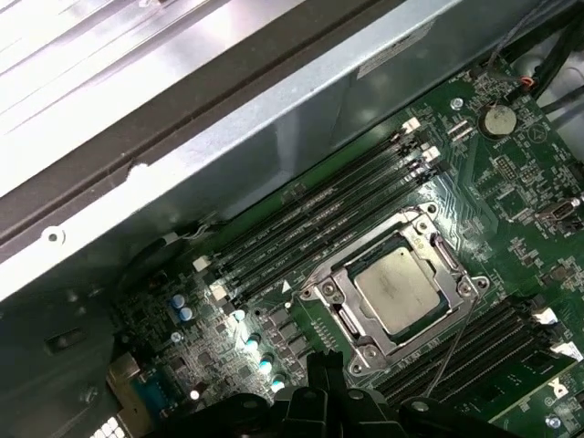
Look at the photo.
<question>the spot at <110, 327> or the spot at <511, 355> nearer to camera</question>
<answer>the spot at <110, 327></answer>
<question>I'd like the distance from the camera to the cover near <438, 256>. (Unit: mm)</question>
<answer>218 millimetres</answer>
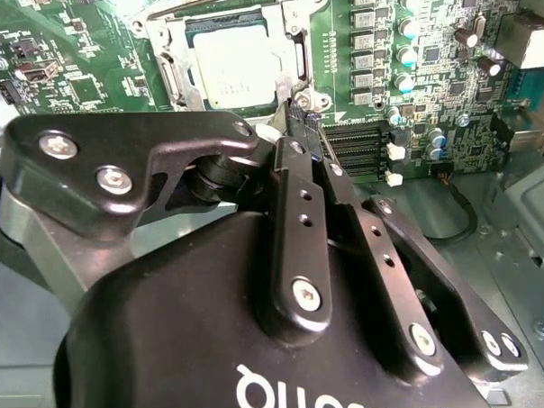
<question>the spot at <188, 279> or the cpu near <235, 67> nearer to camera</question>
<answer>the spot at <188, 279></answer>
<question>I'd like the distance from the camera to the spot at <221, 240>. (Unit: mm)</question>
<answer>80 millimetres</answer>
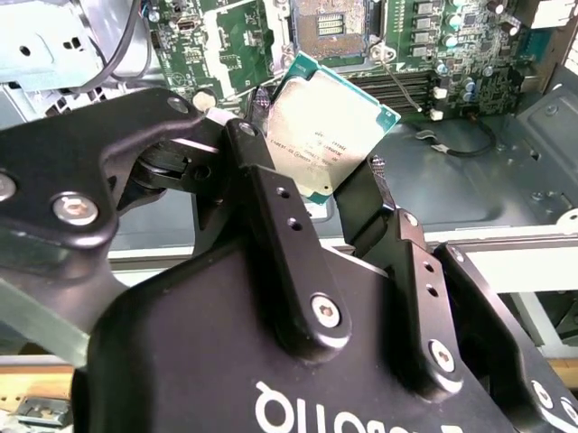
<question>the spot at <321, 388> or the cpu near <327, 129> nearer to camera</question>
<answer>the spot at <321, 388></answer>
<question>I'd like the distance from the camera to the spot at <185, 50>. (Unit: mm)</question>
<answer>291 millimetres</answer>
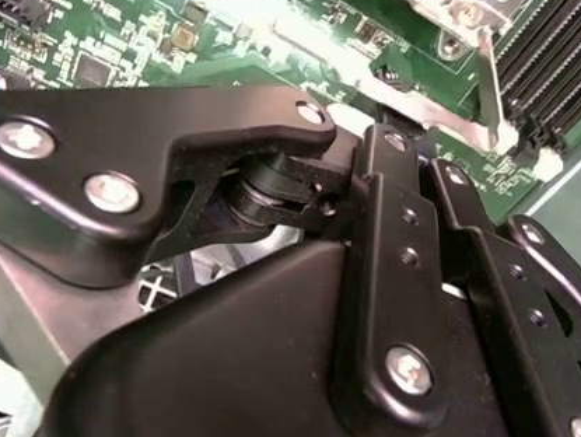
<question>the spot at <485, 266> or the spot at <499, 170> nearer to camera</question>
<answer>the spot at <485, 266></answer>
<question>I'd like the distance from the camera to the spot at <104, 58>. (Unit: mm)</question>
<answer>198 millimetres</answer>
